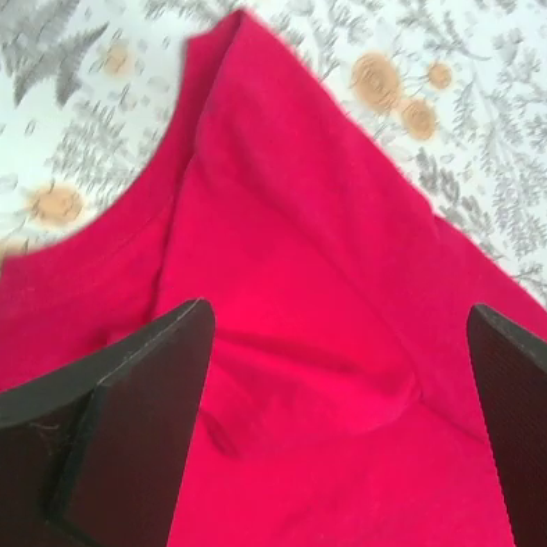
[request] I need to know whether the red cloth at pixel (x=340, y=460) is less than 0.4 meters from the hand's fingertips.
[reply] yep
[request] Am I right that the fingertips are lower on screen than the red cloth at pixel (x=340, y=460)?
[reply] nope
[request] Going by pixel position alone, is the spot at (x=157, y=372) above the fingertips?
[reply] nope
